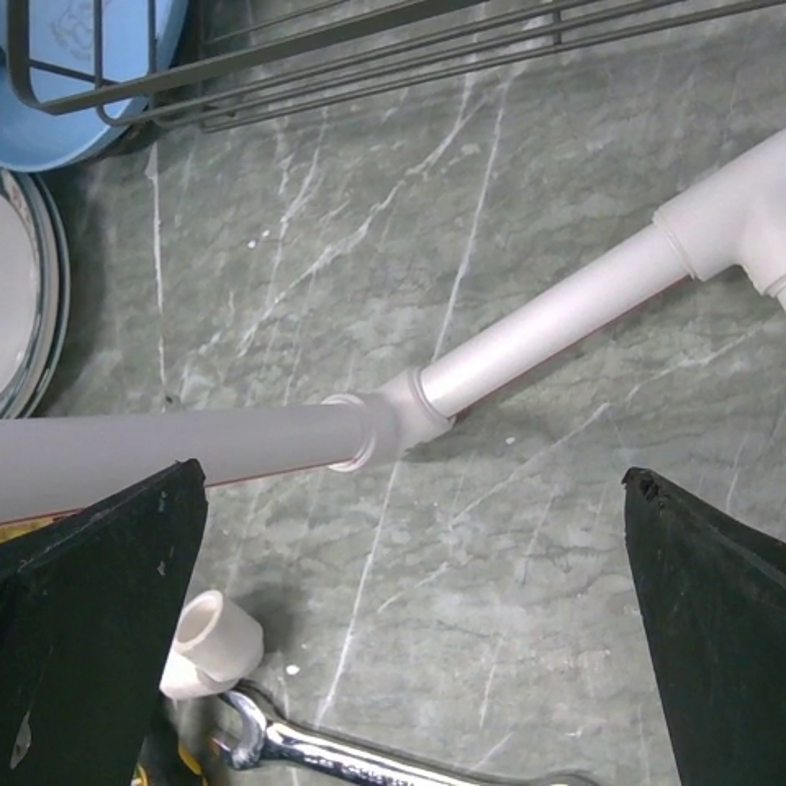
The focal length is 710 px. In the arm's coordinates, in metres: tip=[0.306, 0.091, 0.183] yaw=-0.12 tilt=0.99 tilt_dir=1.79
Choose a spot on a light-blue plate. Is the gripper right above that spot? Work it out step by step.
Light-blue plate: pixel (31, 140)
Spot straight below the gripper: (605, 448)
Gap right in the picture ~ -0.319 m
Gap up in the picture ~ 0.172 m
Picture right, in the arm's axes = (cos(yaw), sin(yaw)) = (cos(-0.12), sin(-0.12)) = (0.993, -0.120)
Picture up, in the arm's axes = (-sin(yaw), cos(yaw)) = (0.120, 0.993)
Move = gap right * picture right + gap up * picture up = -0.319 * (0.993, -0.120) + 0.172 * (0.120, 0.993) = (-0.296, 0.209) m
Target = tip + move = (0.306, 0.091) + (-0.296, 0.209) = (0.010, 0.300) m
Length of the move = sqrt((-0.296)**2 + 0.209**2) = 0.362 m
Lined up (within 0.02 m)? 0.362 >= 0.02, so no
